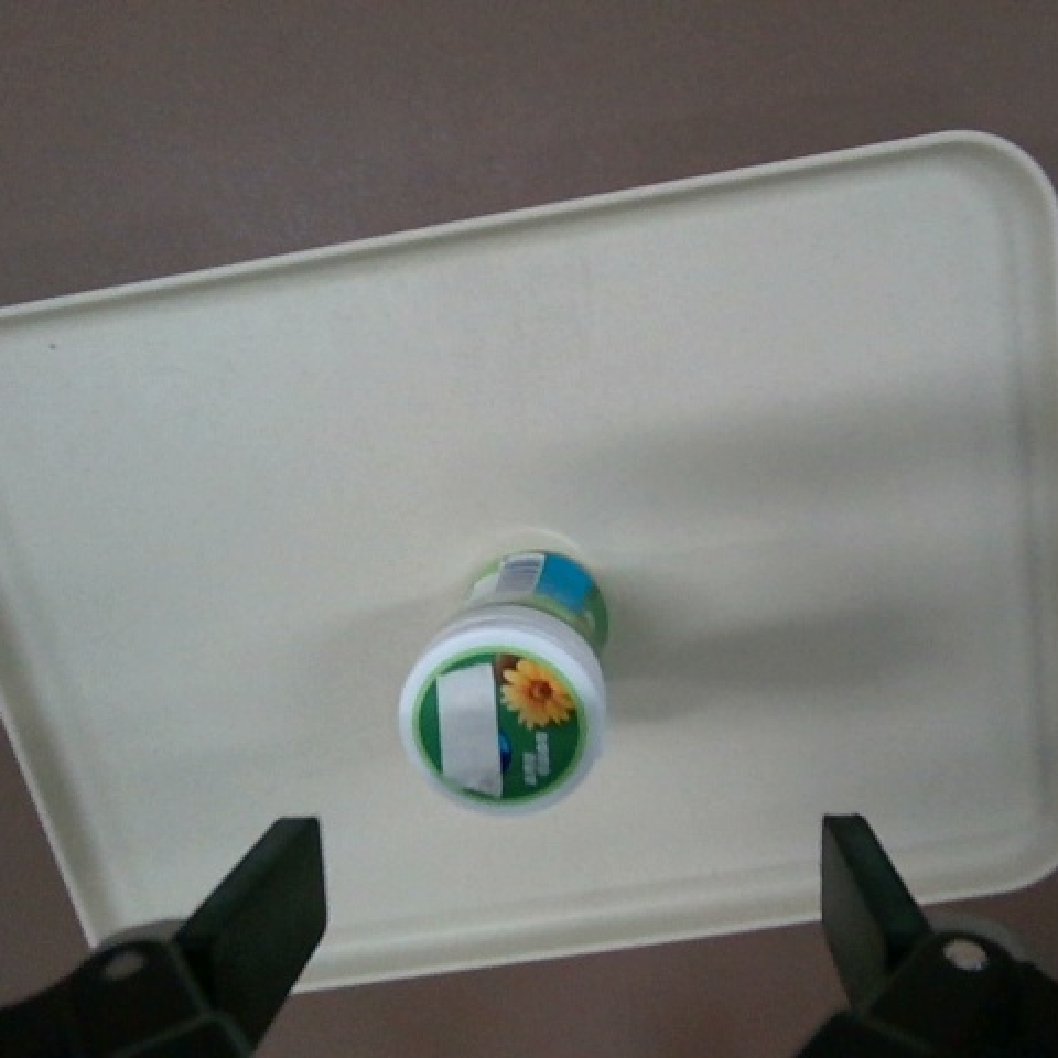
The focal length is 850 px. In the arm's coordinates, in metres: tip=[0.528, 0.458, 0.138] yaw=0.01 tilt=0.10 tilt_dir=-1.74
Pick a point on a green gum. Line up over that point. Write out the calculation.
Green gum: at (505, 697)
Spot straight below the gripper: (598, 673)
Offset right in the picture ≈ -0.024 m
Offset up in the picture ≈ -0.005 m
Picture right, in the arm's axes = (cos(yaw), sin(yaw)) = (cos(0.01), sin(0.01)) = (1.000, 0.010)
Picture up, in the arm's axes = (-sin(yaw), cos(yaw)) = (-0.010, 1.000)
Move = offset right × picture right + offset up × picture up = -0.024 × (1.000, 0.010) + (-0.005) × (-0.010, 1.000) = (-0.024, -0.005) m
Goal = tip + move = (0.528, 0.458) + (-0.024, -0.005) = (0.504, 0.453) m
Length of the move = √((-0.024)² + (-0.005)²) = 0.025 m
Lined up to begin with (within 0.02 m)? 0.025 ≥ 0.02, so no
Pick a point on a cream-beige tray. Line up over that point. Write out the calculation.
Cream-beige tray: at (840, 400)
Spot straight below the gripper: (598, 673)
Offset right in the picture ≈ 0.079 m
Offset up in the picture ≈ 0.063 m
Picture right, in the arm's axes = (cos(yaw), sin(yaw)) = (cos(0.01), sin(0.01)) = (1.000, 0.010)
Picture up, in the arm's axes = (-sin(yaw), cos(yaw)) = (-0.010, 1.000)
Move = offset right × picture right + offset up × picture up = 0.079 × (1.000, 0.010) + 0.063 × (-0.010, 1.000) = (0.078, 0.064) m
Goal = tip + move = (0.528, 0.458) + (0.078, 0.064) = (0.606, 0.522) m
Length of the move = √(0.078² + 0.064²) = 0.101 m
Lined up to begin with (within 0.02 m)? 0.101 ≥ 0.02, so no
